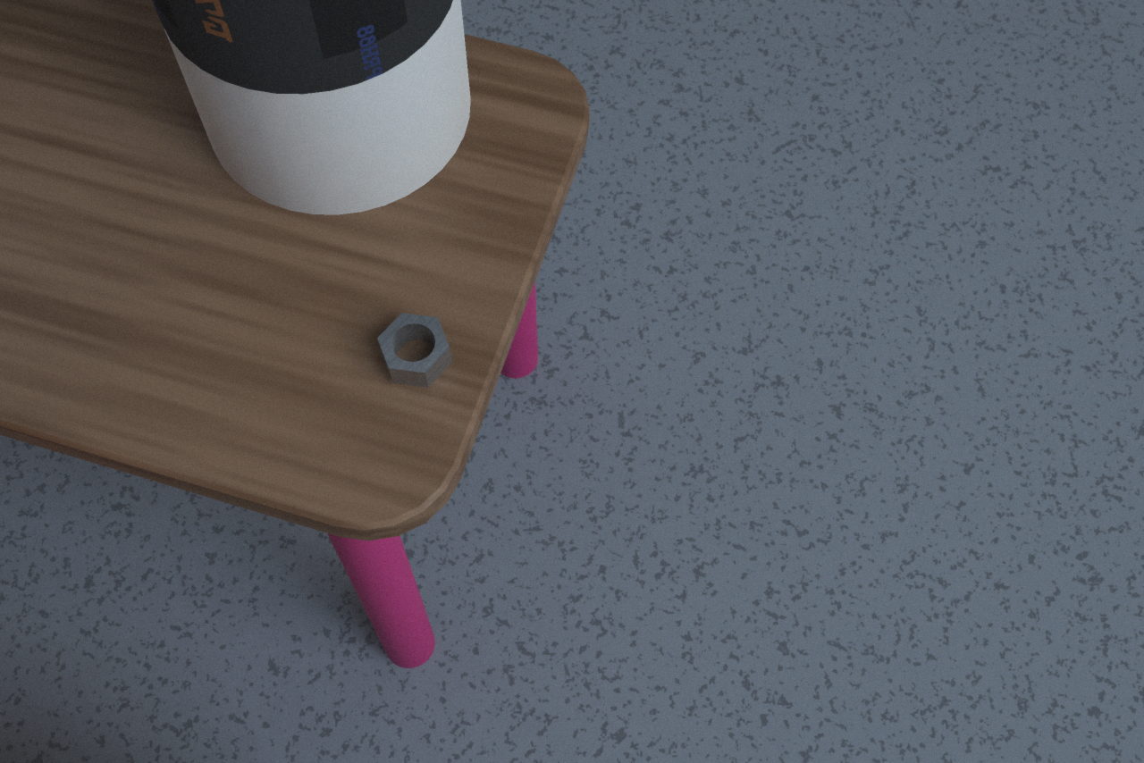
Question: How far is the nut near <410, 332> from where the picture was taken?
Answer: approx. 25.2 centimeters

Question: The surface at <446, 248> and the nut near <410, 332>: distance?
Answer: approx. 2.4 centimeters

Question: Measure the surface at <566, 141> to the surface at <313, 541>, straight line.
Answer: approx. 16.4 centimeters

